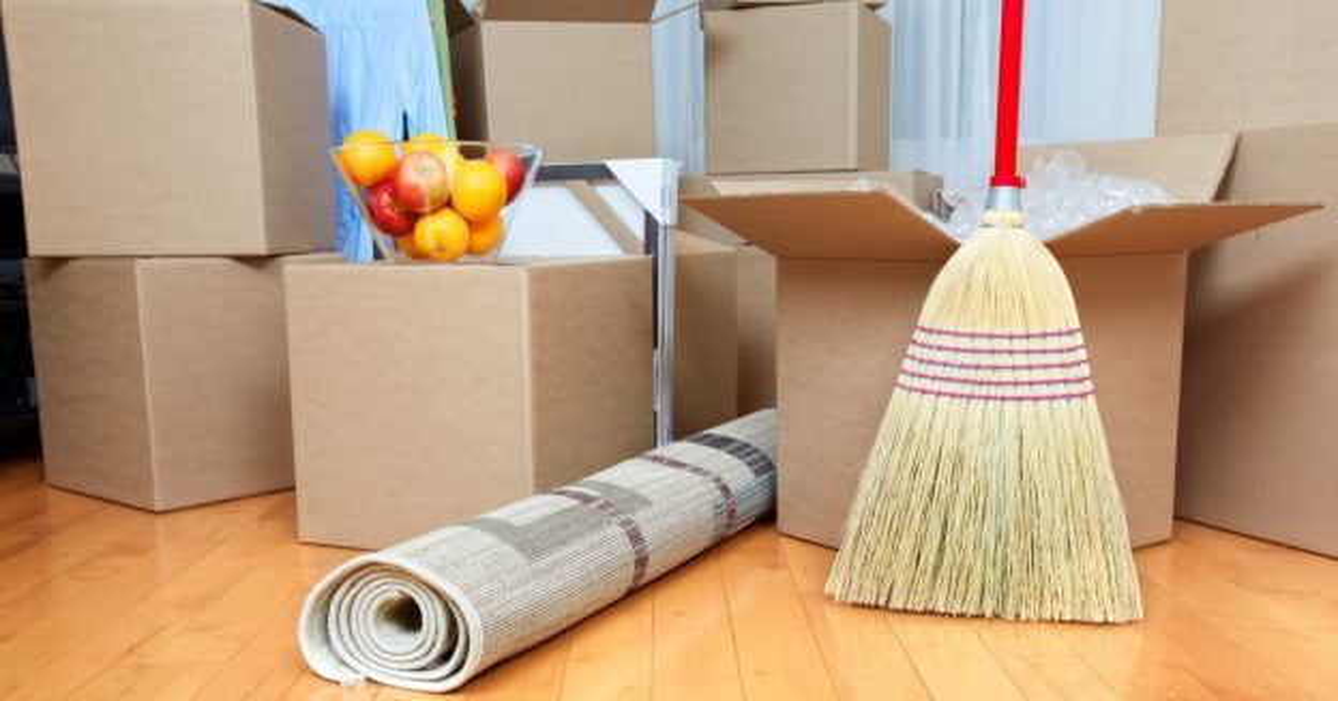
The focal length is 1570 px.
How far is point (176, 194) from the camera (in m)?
2.015
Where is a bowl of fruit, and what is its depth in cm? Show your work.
Pixel: (436, 194)
Endpoints: (344, 183), (517, 200)
Apparent size = sqrt((517 - 344)^2 + (200 - 183)^2) = 174 px
True size: about 20.6 cm
Distance = focal length * true size / apparent size = 1570 * 20.6 / 174 = 185.9 cm
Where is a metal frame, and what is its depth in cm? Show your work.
Pixel: (659, 288)
Endpoints: (601, 163), (672, 440)
Apparent size = sqrt((672 - 601)^2 + (440 - 163)^2) = 286 px
True size: about 38.5 cm
Distance = focal length * true size / apparent size = 1570 * 38.5 / 286 = 211.3 cm
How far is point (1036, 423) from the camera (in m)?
1.560
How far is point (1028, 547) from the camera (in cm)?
156.5
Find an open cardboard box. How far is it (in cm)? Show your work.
Pixel: (890, 281)
Endpoints: (779, 346), (1311, 209)
Apparent size = sqrt((1311 - 779)^2 + (346 - 209)^2) = 549 px
True size: about 61.9 cm
Distance = focal length * true size / apparent size = 1570 * 61.9 / 549 = 177.0 cm
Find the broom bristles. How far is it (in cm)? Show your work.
Pixel: (993, 457)
Endpoints: (985, 612), (1002, 213)
Apparent size = sqrt((1002 - 985)^2 + (612 - 213)^2) = 399 px
True size: about 40.0 cm
Distance = focal length * true size / apparent size = 1570 * 40.0 / 399 = 157.4 cm
